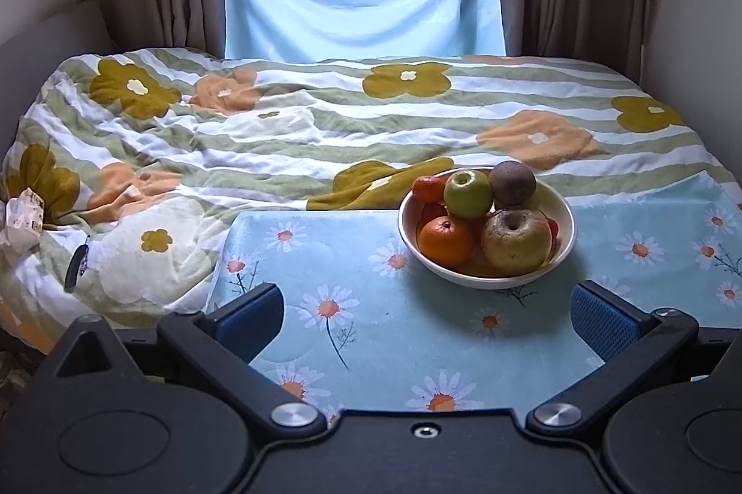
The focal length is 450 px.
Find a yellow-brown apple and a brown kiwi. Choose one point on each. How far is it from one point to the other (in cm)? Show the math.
Yellow-brown apple: pixel (516, 241), depth ≈ 42.4 cm
Brown kiwi: pixel (512, 184), depth ≈ 46.0 cm
Difference in the image plane ≈ 5.5 cm
Depth difference = 46.0 - 42.4 = 3.6 cm
Total distance = √(difference in the image plane² + depth difference²) = √(5.5² + 3.6²) = 6.6 cm
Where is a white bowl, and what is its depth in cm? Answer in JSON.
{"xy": [563, 244], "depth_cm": 47.4}
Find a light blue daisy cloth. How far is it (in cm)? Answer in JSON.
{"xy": [362, 309], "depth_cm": 43.3}
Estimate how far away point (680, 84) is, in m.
1.30
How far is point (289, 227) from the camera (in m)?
0.53
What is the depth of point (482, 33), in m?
1.74
